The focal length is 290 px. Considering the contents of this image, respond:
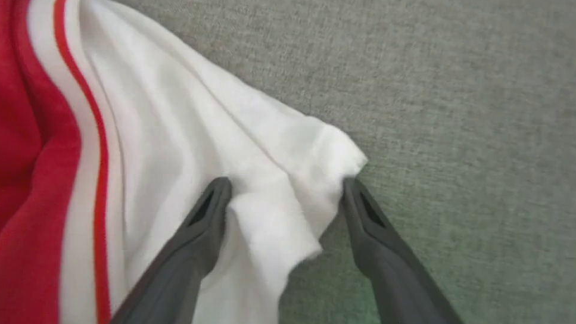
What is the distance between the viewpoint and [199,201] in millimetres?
92

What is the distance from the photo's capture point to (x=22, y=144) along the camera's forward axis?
0.093 m

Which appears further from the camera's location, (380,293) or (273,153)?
(273,153)

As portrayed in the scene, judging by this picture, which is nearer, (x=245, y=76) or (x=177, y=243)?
(x=177, y=243)

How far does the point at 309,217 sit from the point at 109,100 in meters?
0.080

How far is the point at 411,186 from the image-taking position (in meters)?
0.100

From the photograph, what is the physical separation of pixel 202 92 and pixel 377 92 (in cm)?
6.3

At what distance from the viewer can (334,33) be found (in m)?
0.109

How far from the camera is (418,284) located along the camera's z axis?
0.066 m

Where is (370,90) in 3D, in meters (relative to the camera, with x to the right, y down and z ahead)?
(0.029, -0.026, 0.105)

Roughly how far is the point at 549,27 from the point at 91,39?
172mm

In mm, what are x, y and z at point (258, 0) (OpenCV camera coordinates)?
(-12, -63, 112)

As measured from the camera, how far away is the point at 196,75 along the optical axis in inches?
4.13

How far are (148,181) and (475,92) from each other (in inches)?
4.66

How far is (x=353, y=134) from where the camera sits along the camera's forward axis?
0.103m

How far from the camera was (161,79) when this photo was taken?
0.330 feet

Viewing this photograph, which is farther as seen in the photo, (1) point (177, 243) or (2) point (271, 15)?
(2) point (271, 15)

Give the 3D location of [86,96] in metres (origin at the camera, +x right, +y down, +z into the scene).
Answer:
(-0.069, -0.022, 0.098)

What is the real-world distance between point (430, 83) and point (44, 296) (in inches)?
5.74

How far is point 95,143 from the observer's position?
0.099 metres

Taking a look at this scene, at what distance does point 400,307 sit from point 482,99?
81 mm
